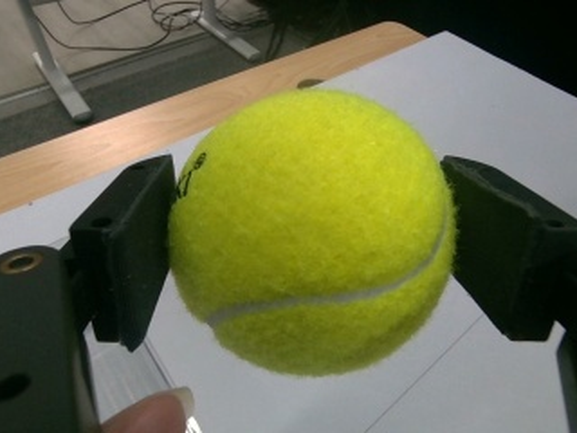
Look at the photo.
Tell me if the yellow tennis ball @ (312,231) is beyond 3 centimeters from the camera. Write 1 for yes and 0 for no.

1

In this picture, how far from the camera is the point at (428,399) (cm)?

25.2 centimeters.

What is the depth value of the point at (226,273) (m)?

0.085 meters.

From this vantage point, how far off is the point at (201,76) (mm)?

1722 millimeters.

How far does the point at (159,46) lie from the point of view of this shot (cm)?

186.6 centimeters.

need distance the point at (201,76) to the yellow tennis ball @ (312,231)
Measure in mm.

1800 millimeters.

